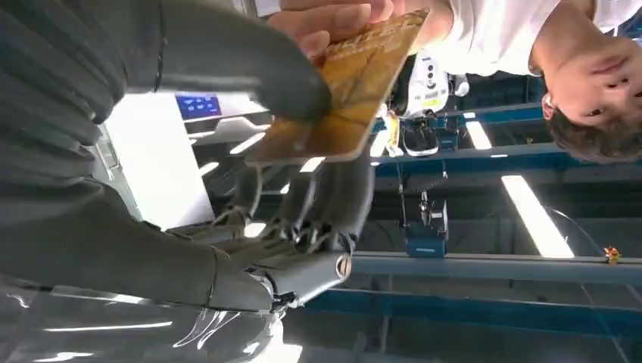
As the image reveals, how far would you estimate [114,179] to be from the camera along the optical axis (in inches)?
115.68

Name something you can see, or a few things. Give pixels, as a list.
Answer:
- card (341, 99)
